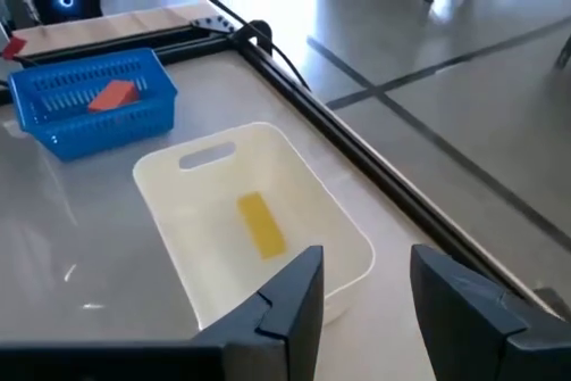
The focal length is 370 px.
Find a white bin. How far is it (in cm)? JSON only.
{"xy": [192, 195], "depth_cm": 36.7}
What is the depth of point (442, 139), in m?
1.802
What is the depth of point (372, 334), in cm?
32.8
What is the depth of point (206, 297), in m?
0.327
